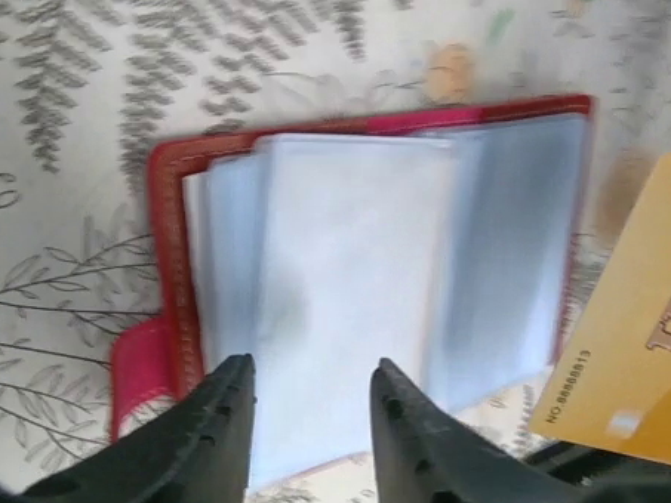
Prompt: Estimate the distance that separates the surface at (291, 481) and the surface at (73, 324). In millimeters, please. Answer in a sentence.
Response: The distance from the surface at (291, 481) to the surface at (73, 324) is 89 millimeters.

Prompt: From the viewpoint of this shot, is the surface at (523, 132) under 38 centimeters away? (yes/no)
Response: yes

